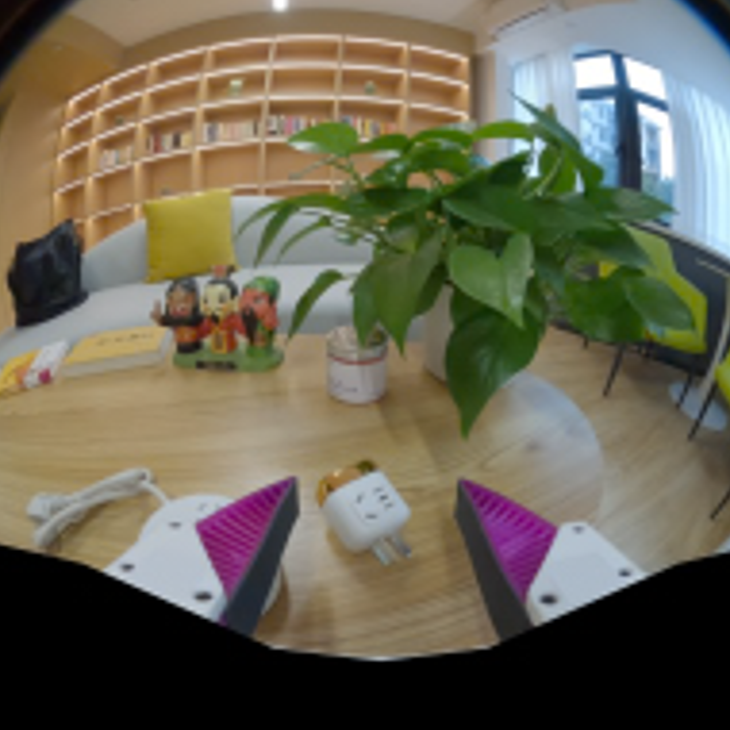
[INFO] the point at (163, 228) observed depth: 108.3 cm
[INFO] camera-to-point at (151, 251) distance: 109.6 cm
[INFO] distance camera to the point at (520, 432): 33.7 cm
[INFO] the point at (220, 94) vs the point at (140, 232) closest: the point at (140, 232)
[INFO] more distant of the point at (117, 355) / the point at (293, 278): the point at (293, 278)
